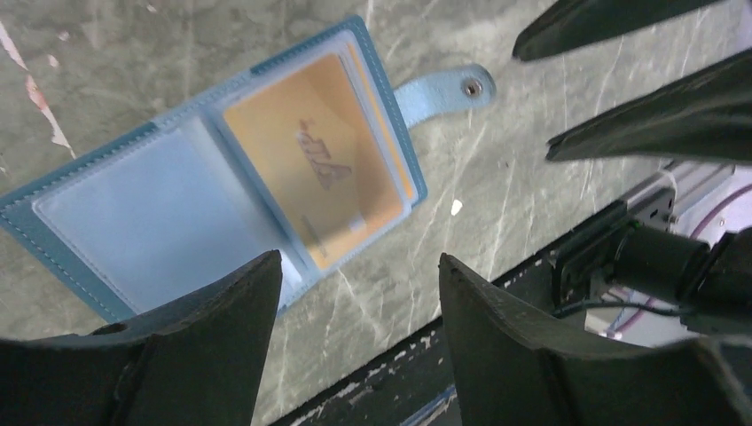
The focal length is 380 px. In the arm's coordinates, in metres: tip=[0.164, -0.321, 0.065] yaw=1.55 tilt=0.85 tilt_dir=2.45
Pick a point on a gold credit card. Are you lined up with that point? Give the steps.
Gold credit card: pixel (299, 123)
Going straight down, the gripper lands at: (314, 234)
Error right in the picture: about -0.007 m
Error up in the picture: about 0.051 m
Picture right, in the arm's axes = (cos(yaw), sin(yaw)) = (cos(1.55), sin(1.55)) = (0.021, 1.000)
Picture up, in the arm's axes = (-sin(yaw), cos(yaw)) = (-1.000, 0.021)
Move = error right * picture right + error up * picture up = -0.007 * (0.021, 1.000) + 0.051 * (-1.000, 0.021) = (-0.051, -0.006) m
New position = tip + move = (0.164, -0.321) + (-0.051, -0.006) = (0.113, -0.327) m
Length of the move = sqrt((-0.051)^2 + (-0.006)^2) = 0.051 m
Lined up (within 0.02 m)? 0.051 >= 0.02, so no
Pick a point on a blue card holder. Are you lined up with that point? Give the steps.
Blue card holder: pixel (152, 215)
Going straight down, the gripper lands at: (314, 234)
Error right in the picture: about -0.064 m
Error up in the picture: about 0.018 m
Picture right, in the arm's axes = (cos(yaw), sin(yaw)) = (cos(1.55), sin(1.55)) = (0.021, 1.000)
Picture up, in the arm's axes = (-sin(yaw), cos(yaw)) = (-1.000, 0.021)
Move = error right * picture right + error up * picture up = -0.064 * (0.021, 1.000) + 0.018 * (-1.000, 0.021) = (-0.019, -0.064) m
New position = tip + move = (0.164, -0.321) + (-0.019, -0.064) = (0.145, -0.385) m
Length of the move = sqrt((-0.019)^2 + (-0.064)^2) = 0.067 m
Lined up (within 0.02 m)? 0.067 >= 0.02, so no
